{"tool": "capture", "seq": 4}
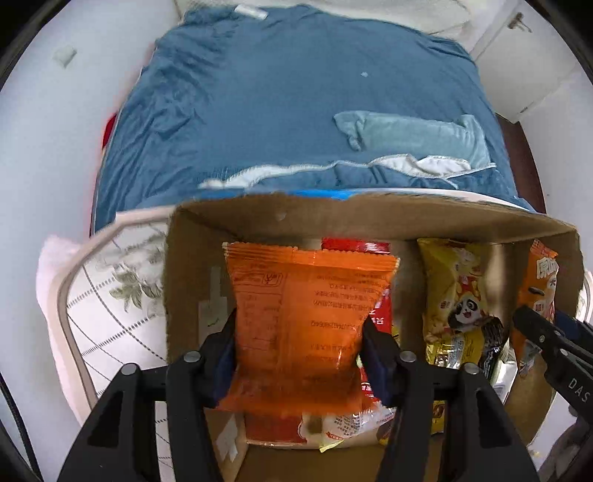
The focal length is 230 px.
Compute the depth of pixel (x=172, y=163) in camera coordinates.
54.2 cm
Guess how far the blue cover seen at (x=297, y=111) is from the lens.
57.1 cm
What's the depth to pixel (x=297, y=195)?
9.7 cm
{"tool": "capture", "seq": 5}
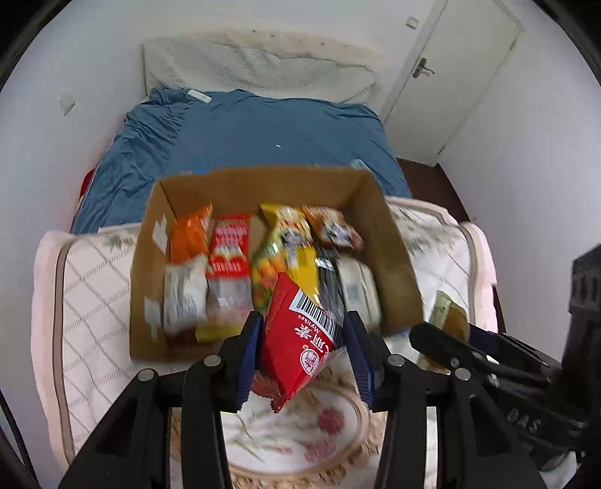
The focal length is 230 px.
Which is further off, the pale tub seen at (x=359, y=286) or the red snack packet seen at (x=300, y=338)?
The pale tub
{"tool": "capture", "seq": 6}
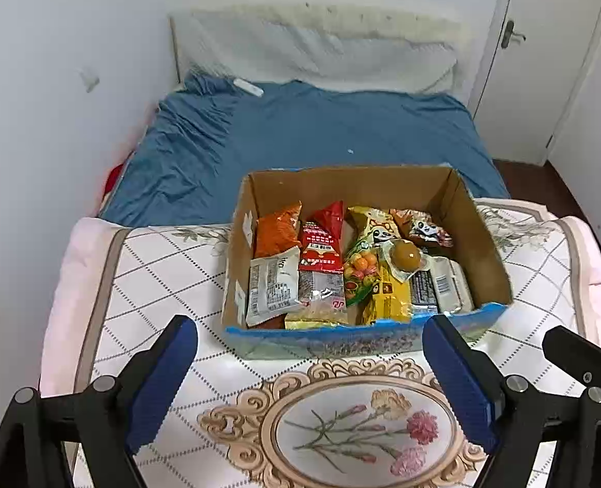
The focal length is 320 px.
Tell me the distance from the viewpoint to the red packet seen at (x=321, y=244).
46.6 cm
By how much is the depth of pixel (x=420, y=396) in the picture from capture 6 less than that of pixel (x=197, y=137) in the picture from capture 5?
54.2 cm
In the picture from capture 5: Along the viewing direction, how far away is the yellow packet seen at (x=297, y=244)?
33.7 cm
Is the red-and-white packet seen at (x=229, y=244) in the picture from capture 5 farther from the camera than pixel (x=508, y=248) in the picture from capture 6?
No
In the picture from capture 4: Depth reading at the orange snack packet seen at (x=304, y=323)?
8.6 cm
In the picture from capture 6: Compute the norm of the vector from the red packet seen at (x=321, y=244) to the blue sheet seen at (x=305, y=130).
89.5 cm
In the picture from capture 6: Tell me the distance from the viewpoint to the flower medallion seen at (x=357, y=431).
33.4 cm
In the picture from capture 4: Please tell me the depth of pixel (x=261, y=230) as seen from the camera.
15.7 cm
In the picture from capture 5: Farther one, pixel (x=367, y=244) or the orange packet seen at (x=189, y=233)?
Pixel (x=367, y=244)
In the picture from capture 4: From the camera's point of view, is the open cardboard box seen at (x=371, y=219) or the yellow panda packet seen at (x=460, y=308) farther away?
The yellow panda packet
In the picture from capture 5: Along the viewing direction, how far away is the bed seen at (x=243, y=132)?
97.0 cm
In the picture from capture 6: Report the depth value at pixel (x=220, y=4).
119.8 cm
